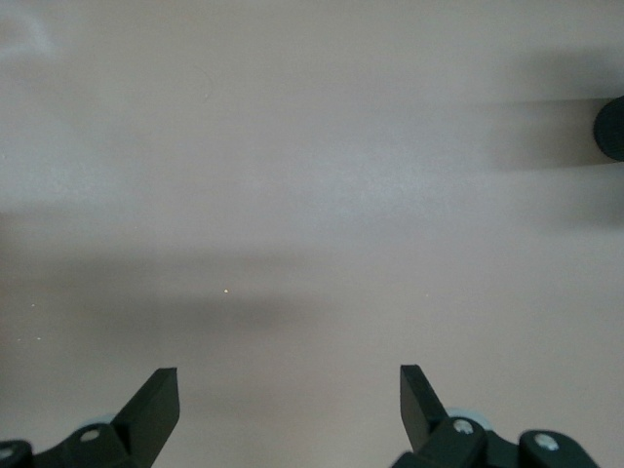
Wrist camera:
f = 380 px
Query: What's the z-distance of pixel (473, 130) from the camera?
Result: approximately 566 millimeters
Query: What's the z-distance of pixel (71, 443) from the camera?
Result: approximately 99 millimeters
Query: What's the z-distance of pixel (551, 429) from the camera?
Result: approximately 592 millimeters
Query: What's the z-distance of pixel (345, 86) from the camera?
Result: approximately 567 millimeters
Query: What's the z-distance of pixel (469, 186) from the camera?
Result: approximately 571 millimeters
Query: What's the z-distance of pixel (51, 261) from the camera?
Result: approximately 596 millimeters
